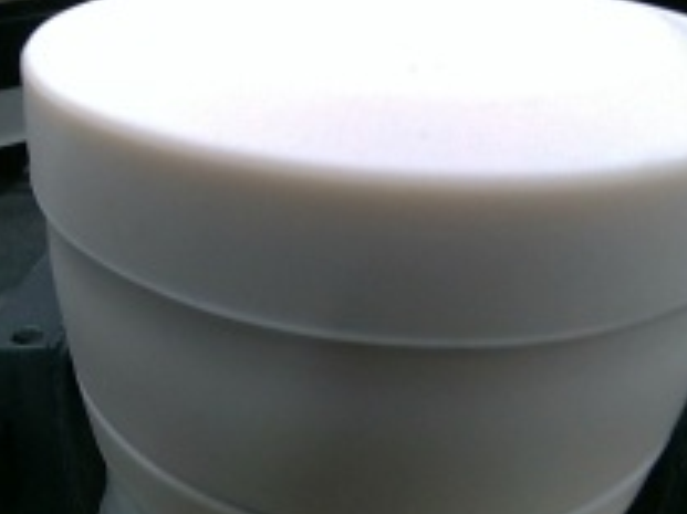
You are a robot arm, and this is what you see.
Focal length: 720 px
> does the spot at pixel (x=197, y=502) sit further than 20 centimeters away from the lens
no
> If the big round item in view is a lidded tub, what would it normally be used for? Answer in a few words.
Storing things inside
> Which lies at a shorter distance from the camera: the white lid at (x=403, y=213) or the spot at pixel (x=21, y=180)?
the white lid at (x=403, y=213)
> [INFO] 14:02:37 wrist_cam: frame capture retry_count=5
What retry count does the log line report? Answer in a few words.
5 retries
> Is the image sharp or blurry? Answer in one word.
Blurry
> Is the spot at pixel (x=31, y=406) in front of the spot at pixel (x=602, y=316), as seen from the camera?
no
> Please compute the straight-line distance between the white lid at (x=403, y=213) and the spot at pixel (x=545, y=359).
1.6 centimeters
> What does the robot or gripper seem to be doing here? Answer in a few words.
Possibly approaching a round object
